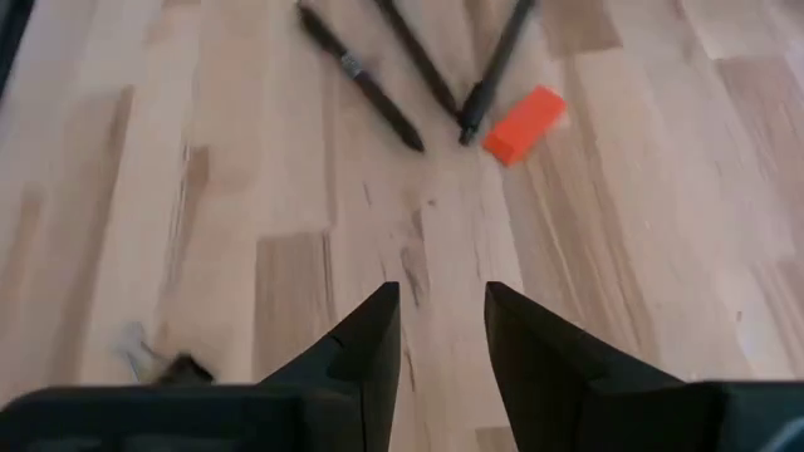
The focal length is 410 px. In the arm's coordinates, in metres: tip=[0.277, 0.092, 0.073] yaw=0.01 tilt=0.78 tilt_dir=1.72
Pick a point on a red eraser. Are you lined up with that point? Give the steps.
Red eraser: at (524, 123)
Going straight down, the gripper lands at: (459, 339)
Error right in the picture ≈ 0.040 m
Error up in the picture ≈ 0.112 m
Picture right, in the arm's axes = (cos(yaw), sin(yaw)) = (cos(0.01), sin(0.01)) = (1.000, 0.010)
Picture up, in the arm's axes = (-sin(yaw), cos(yaw)) = (-0.010, 1.000)
Move = error right × picture right + error up × picture up = 0.040 × (1.000, 0.010) + 0.112 × (-0.010, 1.000) = (0.039, 0.112) m
Target = tip + move = (0.277, 0.092) + (0.039, 0.112) = (0.316, 0.204) m
Distance to move = √(0.039² + 0.112²) = 0.119 m
Lined up (within 0.02 m)? 0.119 ≥ 0.02, so no
